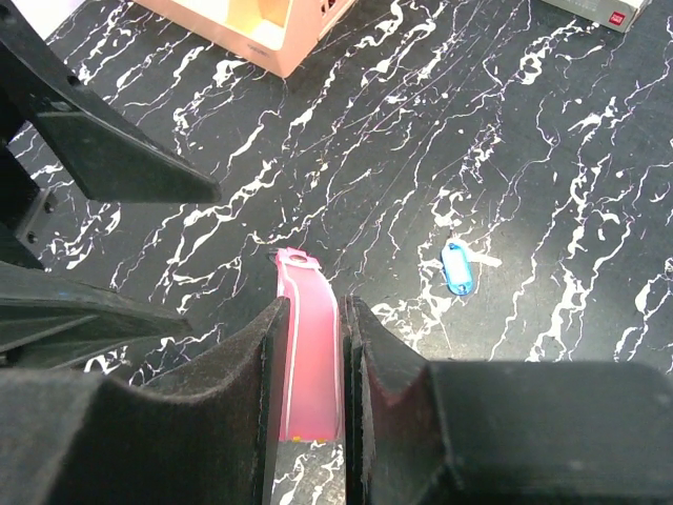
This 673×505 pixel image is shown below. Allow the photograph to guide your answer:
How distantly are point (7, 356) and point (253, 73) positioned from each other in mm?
411

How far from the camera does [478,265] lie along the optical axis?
379 millimetres

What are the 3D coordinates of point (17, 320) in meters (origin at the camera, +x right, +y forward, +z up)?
(-0.119, 0.152, -0.024)

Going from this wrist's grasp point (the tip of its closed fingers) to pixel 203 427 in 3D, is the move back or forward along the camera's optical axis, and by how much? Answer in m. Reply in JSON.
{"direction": "back", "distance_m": 0.100}

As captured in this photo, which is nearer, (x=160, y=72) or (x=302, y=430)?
(x=302, y=430)

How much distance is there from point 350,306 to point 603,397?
9.7 cm

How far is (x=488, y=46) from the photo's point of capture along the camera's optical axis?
1.512 feet

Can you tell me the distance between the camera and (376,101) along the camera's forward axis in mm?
452

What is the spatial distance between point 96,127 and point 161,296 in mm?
245

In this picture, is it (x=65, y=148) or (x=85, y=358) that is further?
(x=65, y=148)

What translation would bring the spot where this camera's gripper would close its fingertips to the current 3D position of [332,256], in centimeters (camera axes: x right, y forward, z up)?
(0.4, 24.9, 1.7)

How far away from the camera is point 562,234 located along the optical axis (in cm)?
38.0

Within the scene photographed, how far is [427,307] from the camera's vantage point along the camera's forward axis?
1.218 feet

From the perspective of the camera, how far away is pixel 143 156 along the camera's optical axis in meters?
0.201

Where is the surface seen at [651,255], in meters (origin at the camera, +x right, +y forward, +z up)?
(0.280, 0.365, 0.001)

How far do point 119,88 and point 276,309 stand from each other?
50.1cm

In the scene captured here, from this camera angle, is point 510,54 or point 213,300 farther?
point 510,54

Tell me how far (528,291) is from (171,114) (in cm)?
42.8

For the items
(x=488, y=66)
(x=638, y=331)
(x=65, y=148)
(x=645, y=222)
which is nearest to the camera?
(x=65, y=148)

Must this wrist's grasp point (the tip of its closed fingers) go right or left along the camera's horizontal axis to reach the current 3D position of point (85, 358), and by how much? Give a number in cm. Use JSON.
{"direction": "left", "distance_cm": 9.8}

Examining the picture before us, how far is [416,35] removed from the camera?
1.566 feet

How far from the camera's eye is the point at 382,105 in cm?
44.9

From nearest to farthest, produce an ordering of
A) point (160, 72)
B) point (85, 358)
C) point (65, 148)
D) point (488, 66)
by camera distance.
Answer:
1. point (85, 358)
2. point (65, 148)
3. point (488, 66)
4. point (160, 72)

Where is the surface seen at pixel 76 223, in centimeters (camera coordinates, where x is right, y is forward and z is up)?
(-28.3, 44.4, 3.6)

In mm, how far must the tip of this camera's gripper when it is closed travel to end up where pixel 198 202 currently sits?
113

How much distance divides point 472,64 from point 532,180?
154 mm

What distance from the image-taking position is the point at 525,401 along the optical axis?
3.3cm
